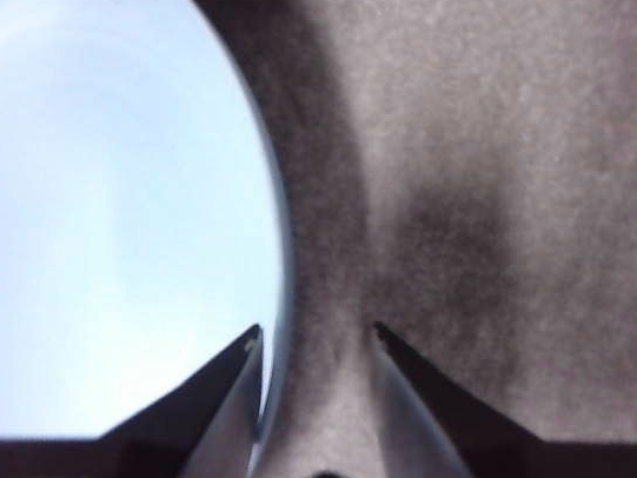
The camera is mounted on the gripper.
**Does the plate near (86, 190) lie beyond 0.3 m of the camera?
A) Yes
B) No**
B) No

**Distance of point (293, 320) from the lens?
A) 0.533 m
B) 0.286 m
C) 0.082 m
D) 0.153 m**
D) 0.153 m

**Tell me the distance from the viewpoint to point (37, 354).
A) 0.275 m
B) 0.187 m
C) 0.127 m
D) 0.087 m**
B) 0.187 m

**What is the Euclidean distance between point (37, 354) and the plate near (86, 190)?
A) 0.062 m
B) 0.129 m
C) 0.271 m
D) 0.567 m**
A) 0.062 m

**point (530, 372) vs point (251, 240), which is further away
A) point (251, 240)
B) point (530, 372)**
A) point (251, 240)

